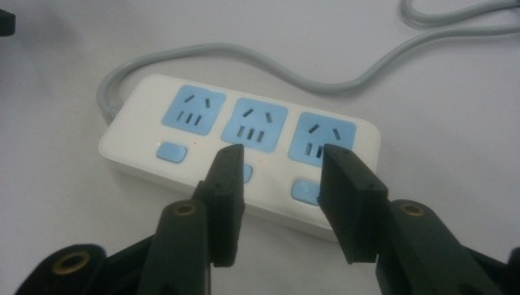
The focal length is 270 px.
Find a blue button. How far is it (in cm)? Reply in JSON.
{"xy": [172, 151], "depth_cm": 16.1}
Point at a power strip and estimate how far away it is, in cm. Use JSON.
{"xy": [183, 118], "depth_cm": 17.1}
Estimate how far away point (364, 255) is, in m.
0.076
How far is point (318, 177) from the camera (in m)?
0.147
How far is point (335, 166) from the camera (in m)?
0.088
